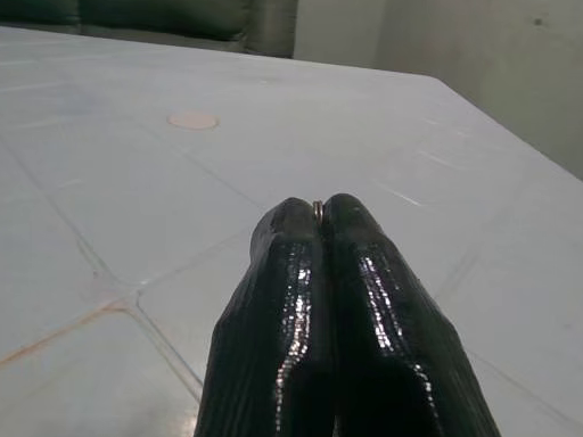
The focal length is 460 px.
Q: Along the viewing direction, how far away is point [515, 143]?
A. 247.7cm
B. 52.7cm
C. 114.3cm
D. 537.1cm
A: B
